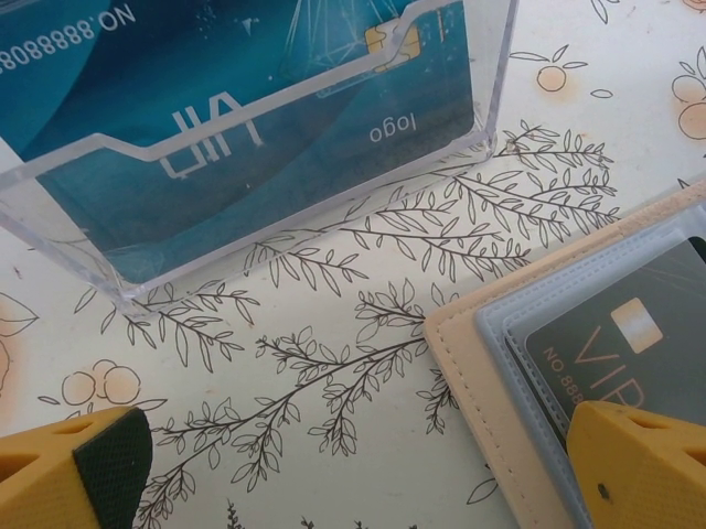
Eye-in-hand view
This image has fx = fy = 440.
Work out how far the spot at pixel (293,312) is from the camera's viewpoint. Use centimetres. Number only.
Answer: 11
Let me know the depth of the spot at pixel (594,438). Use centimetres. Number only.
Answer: 8
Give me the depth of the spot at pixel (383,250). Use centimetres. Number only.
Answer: 11
